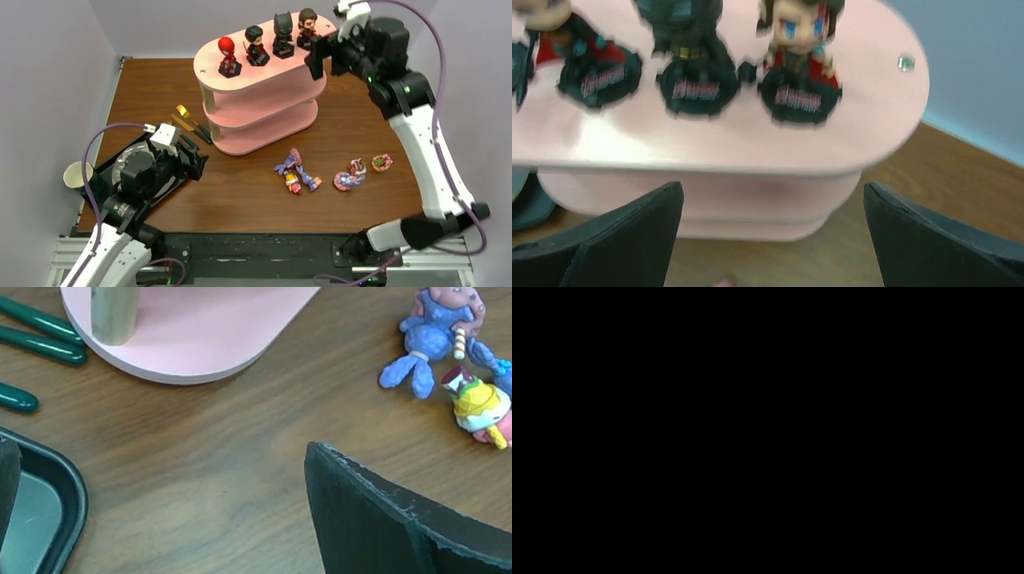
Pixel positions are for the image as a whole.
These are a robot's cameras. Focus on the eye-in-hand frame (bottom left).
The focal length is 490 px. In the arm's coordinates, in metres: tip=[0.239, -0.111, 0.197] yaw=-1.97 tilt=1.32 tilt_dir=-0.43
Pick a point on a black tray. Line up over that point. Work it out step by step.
Black tray: at (48, 486)
Where the gripper would land: (133, 540)
Gap right in the picture ≈ -0.057 m
Gap up in the picture ≈ 0.032 m
Picture right, in the arm's axes = (cos(yaw), sin(yaw)) = (cos(-1.97), sin(-1.97)) = (-0.389, -0.921)
Picture up, in the arm's axes = (-sin(yaw), cos(yaw)) = (0.921, -0.389)
Move = gap right × picture right + gap up × picture up = -0.057 × (-0.389, -0.921) + 0.032 × (0.921, -0.389) = (0.052, 0.040) m
Goal = tip + move = (0.239, -0.111) + (0.052, 0.040) = (0.291, -0.071) m
Distance to move = √(0.052² + 0.040²) = 0.066 m
Lined up already (within 0.02 m)? 0.066 ≥ 0.02, so no
